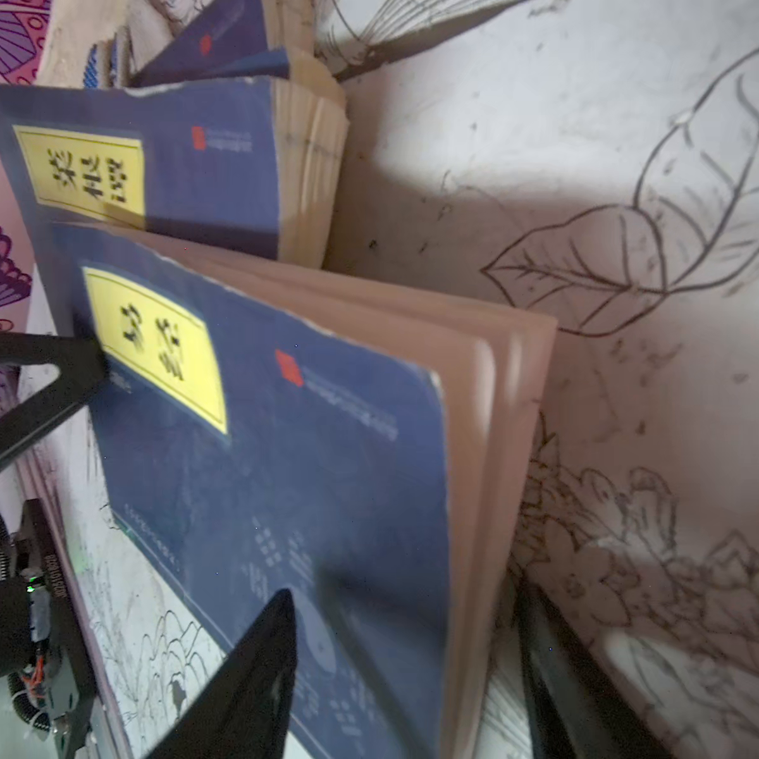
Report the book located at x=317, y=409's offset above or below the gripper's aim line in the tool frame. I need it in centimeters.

In the end effector's frame, the vertical correction needed to align with the book located at x=317, y=409 is 4.4 cm up.

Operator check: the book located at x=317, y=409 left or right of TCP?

From the hand's current position, the book located at x=317, y=409 is to the left.

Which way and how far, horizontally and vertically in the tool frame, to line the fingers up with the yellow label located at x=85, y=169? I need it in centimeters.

To line the gripper up with the yellow label located at x=85, y=169 in its own frame, it should move 12.0 cm left and 7.8 cm up.

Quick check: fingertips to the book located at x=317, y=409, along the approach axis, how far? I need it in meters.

The along-axis distance from the fingertips to the book located at x=317, y=409 works out to 0.008 m.

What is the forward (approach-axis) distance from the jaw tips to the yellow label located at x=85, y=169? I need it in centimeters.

For the fingertips to be even with the yellow label located at x=85, y=169, the arm must advance 11.7 cm.

